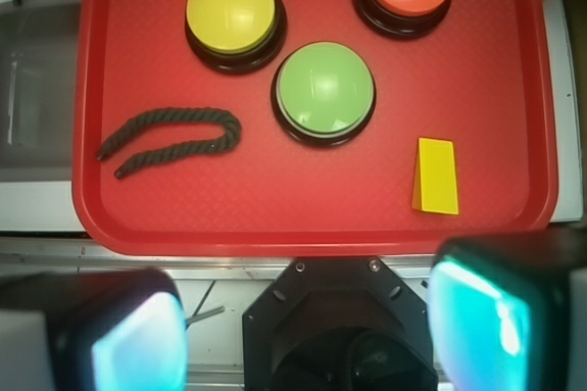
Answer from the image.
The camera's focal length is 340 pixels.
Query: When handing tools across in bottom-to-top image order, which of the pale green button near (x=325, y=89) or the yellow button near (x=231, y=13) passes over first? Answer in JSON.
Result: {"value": "the pale green button"}
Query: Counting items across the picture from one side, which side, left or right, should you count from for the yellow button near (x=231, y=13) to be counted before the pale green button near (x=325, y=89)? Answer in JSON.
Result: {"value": "left"}
